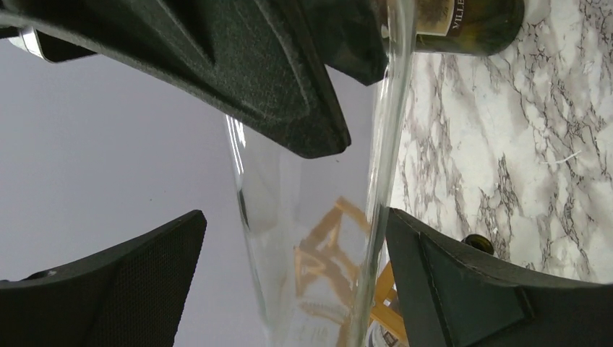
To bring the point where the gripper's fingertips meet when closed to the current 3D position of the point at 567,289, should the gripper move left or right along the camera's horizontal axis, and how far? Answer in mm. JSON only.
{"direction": "right", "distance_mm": 48}

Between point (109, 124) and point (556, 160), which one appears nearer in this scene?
point (556, 160)

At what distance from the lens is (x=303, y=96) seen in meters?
0.07

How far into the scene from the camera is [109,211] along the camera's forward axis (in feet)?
2.01

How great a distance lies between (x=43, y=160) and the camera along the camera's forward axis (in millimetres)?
595

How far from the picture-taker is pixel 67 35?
0.07 meters

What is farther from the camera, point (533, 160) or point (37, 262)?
point (37, 262)

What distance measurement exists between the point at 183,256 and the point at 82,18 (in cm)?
8.4

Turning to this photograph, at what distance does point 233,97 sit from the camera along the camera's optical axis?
2.91 inches

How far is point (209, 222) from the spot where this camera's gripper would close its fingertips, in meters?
0.54

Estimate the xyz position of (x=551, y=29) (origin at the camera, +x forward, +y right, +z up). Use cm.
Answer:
(30.2, 23.6, 14.5)

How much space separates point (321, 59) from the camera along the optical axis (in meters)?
0.07

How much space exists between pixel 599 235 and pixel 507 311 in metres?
0.29

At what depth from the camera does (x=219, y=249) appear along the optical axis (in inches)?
25.53

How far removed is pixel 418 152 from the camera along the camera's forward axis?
0.55 meters

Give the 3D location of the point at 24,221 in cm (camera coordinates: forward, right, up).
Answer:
(57.9, -53.2, -8.3)

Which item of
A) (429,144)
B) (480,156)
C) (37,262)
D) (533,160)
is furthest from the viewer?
(37,262)

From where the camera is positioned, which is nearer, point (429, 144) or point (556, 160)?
point (556, 160)

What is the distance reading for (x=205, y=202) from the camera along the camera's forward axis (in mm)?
651

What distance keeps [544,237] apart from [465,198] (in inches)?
4.92

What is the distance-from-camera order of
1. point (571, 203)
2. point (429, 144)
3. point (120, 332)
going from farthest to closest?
point (429, 144) → point (571, 203) → point (120, 332)

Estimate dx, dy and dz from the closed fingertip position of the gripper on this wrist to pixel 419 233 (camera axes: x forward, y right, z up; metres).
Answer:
(-0.039, 0.046, -0.001)

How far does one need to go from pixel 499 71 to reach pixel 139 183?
641 mm

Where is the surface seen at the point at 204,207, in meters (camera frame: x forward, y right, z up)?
(0.650, -0.218, -0.063)

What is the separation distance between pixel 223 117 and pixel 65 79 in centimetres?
31.5

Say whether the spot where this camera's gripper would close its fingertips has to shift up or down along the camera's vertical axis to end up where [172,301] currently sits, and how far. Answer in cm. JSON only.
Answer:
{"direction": "down", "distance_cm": 2.6}

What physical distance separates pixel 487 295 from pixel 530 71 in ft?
1.15
